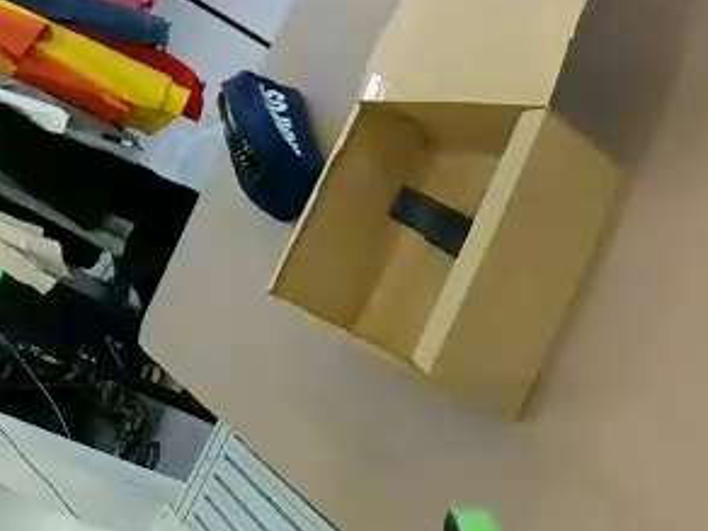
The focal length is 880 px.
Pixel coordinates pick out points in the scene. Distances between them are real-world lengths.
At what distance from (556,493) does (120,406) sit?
2745mm

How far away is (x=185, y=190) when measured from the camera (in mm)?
2274

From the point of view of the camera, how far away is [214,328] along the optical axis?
3.206 ft

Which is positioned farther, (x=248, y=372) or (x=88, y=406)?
(x=88, y=406)

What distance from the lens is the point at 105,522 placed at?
6.637 ft

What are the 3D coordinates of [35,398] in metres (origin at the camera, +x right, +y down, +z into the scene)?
(-1.159, 0.492, 3.036)

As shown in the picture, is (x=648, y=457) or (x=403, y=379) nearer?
(x=648, y=457)

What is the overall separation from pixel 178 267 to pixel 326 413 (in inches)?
18.14

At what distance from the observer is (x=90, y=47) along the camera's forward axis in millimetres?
1940

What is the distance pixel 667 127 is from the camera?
0.561 meters

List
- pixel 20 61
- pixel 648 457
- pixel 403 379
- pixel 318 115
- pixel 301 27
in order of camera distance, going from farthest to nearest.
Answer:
1. pixel 20 61
2. pixel 301 27
3. pixel 318 115
4. pixel 403 379
5. pixel 648 457

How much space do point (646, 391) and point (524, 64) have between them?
226 mm

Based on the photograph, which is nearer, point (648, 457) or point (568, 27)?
point (648, 457)

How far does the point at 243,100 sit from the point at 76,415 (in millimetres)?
2364

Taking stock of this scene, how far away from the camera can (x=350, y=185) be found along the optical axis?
74.2 centimetres

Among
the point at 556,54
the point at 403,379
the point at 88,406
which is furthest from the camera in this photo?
the point at 88,406

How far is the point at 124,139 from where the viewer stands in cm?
217.8

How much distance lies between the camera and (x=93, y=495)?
204.1 centimetres

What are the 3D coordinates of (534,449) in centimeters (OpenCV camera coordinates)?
(11.7, 11.5, 54.3)

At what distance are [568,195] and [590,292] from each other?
6.5 centimetres

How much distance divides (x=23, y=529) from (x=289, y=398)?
35.2cm

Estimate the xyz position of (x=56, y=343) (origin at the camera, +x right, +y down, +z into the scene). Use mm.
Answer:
(-925, 244, 2627)

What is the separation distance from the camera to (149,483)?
2.170 meters
